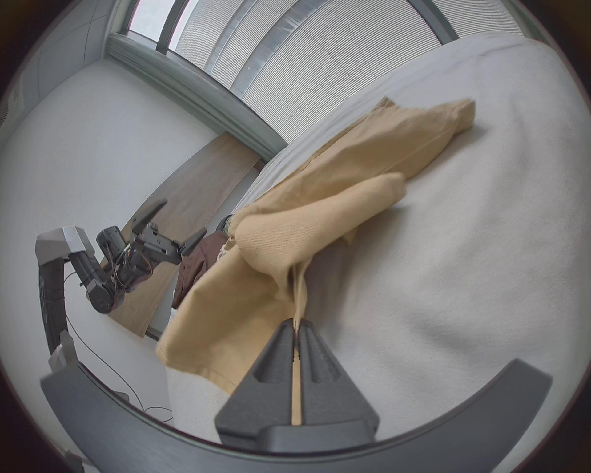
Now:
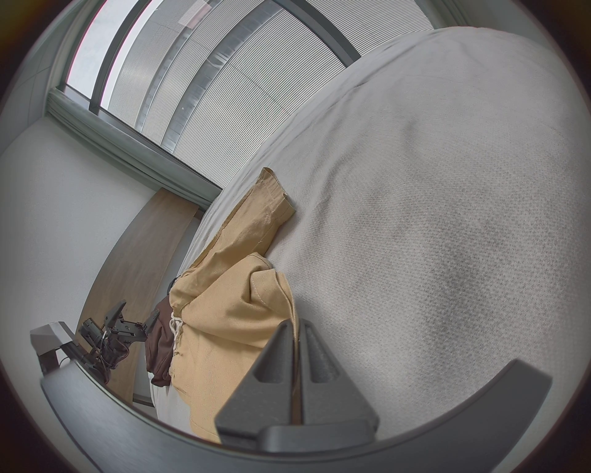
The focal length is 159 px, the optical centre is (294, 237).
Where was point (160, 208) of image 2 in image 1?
[221, 151]
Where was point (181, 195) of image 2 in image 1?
[244, 142]
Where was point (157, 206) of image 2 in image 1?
[218, 148]
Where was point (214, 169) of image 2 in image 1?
[285, 121]
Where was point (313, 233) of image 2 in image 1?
[518, 140]
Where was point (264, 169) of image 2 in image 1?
[385, 98]
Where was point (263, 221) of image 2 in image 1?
[444, 114]
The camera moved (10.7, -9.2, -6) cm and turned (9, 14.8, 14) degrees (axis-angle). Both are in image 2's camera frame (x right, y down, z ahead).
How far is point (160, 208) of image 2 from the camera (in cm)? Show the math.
In image 1: (221, 151)
Lens distortion: too large to triangulate
Depth by eye ≈ 101.8 cm
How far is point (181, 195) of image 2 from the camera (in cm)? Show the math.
In image 1: (244, 142)
Lens distortion: too large to triangulate
Depth by eye ≈ 116.6 cm
